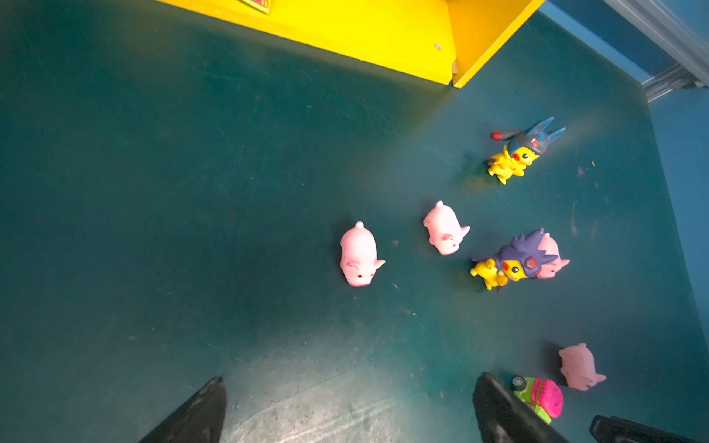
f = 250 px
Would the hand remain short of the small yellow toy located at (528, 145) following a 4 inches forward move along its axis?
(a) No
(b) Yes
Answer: b
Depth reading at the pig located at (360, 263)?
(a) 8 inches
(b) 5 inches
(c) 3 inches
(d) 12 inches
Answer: a
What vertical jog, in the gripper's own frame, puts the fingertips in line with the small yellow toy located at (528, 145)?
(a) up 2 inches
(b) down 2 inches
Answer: a
